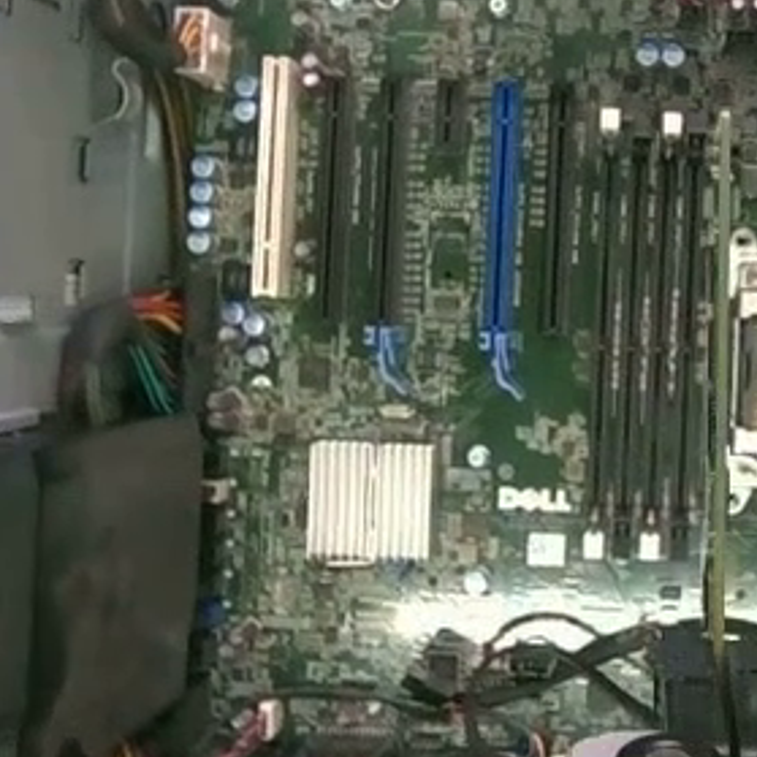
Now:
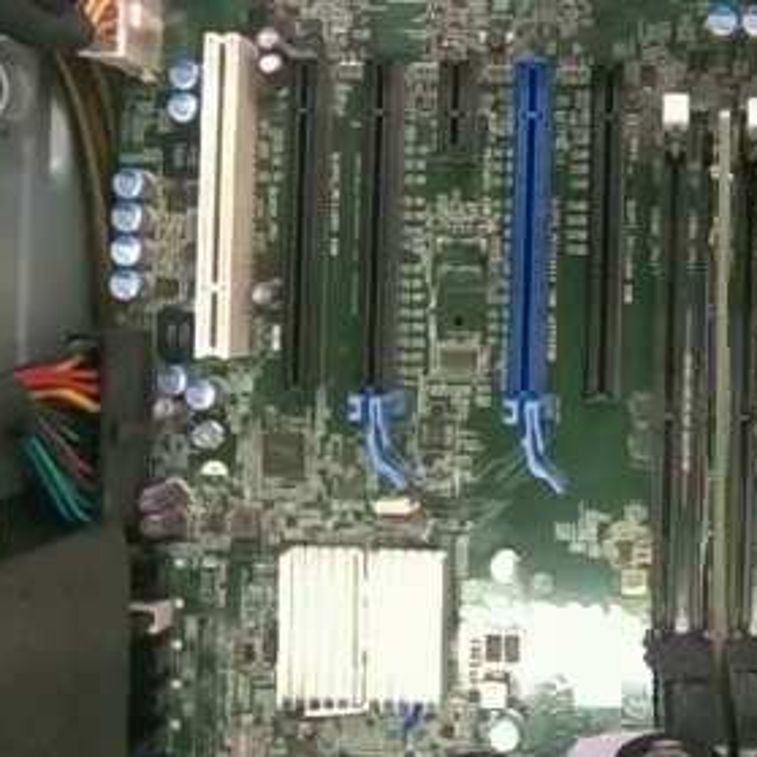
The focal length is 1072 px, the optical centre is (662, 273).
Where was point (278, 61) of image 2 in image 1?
[316, 77]
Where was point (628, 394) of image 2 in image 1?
[572, 331]
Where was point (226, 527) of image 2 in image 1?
[269, 426]
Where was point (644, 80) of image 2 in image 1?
[589, 97]
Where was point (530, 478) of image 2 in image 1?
[499, 392]
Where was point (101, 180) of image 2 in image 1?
[182, 163]
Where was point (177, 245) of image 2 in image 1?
[237, 213]
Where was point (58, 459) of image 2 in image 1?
[154, 365]
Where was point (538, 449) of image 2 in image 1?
[505, 370]
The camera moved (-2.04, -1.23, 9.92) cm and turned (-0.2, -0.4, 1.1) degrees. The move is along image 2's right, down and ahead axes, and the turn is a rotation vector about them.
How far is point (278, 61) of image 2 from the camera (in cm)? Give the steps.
In image 1: (316, 77)
Lens distortion: small
Corrected for the turn = (316, 77) rotated by (0.2, 0.4, -1.1) degrees = (320, 80)
Shift in x = 320 - 278 = 42 px
Pixels from centre = 320 - 662 = -342 px
Depth = (focal length × move right - pixels from centre × move ahead) / shift = (1072 × (-2.04) - (-342) × 9.92) / 42 = (-2186.88 - (-3392.64)) / 42 = 1205.76 / 42 = 28.7 cm
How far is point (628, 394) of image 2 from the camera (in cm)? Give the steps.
In image 1: (572, 331)
Lens distortion: small
Corrected for the turn = (572, 331) rotated by (0.2, 0.4, -1.1) degrees = (581, 329)
Shift in y = 329 - 394 = -65 px
Pixels from centre = 329 - 273 = 56 px
Depth = (focal length × move down - pixels from centre × move ahead) / shift = (1072 × (-1.23) - 56 × 9.92) / (-65) = (-1318.56 - 555.52) / (-65) = -1874.08 / (-65) = 28.8 cm
